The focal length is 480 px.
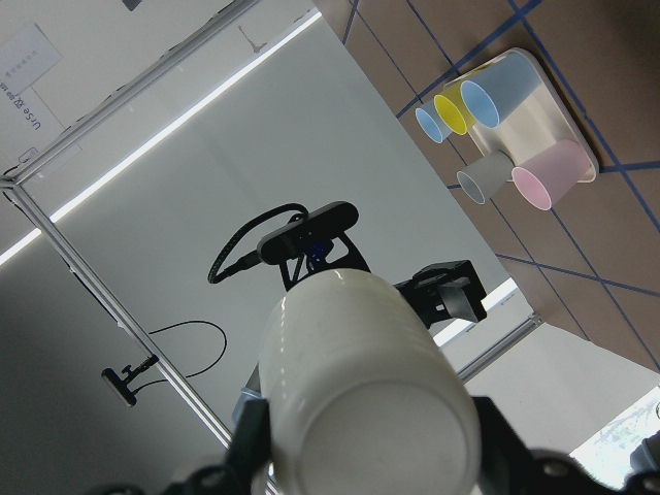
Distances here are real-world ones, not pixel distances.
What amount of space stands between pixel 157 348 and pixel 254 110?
1.395 metres

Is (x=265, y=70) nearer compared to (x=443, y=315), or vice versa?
(x=443, y=315)

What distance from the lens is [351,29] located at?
1093mm

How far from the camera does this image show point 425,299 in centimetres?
43.9

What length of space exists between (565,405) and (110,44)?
9.575ft

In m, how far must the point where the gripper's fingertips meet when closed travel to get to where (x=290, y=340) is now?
0.037

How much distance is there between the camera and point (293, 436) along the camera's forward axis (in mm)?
129

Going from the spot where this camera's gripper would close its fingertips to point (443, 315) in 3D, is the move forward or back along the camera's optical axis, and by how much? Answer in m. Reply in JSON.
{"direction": "forward", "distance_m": 0.281}

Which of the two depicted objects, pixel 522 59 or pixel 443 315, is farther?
pixel 522 59

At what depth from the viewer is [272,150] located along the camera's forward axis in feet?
7.683

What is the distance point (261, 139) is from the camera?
233.2 cm

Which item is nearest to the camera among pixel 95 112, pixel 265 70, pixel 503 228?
pixel 503 228

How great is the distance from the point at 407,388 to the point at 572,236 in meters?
0.840

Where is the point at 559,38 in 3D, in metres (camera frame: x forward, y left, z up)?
(0.561, -0.268, 0.247)

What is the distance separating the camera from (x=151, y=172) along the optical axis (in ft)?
7.540

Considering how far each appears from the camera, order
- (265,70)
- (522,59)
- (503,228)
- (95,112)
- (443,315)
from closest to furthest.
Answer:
(443,315) → (522,59) → (503,228) → (95,112) → (265,70)

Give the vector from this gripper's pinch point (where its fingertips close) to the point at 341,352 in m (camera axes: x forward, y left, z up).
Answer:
(-0.024, 0.009, 0.028)

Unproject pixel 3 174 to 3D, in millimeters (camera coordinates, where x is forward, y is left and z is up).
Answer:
(1212, 833, 189)

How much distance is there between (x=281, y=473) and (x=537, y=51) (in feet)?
2.071

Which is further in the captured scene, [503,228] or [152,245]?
[152,245]

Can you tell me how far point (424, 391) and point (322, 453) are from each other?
32 mm

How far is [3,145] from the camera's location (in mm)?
2309

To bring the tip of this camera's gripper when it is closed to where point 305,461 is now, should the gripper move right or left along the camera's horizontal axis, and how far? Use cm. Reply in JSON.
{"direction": "left", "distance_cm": 1.9}

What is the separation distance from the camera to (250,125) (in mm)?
2319

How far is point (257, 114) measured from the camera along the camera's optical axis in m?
2.318

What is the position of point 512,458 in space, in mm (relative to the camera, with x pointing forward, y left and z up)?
(116, -44, -51)

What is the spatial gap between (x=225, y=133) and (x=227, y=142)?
45mm
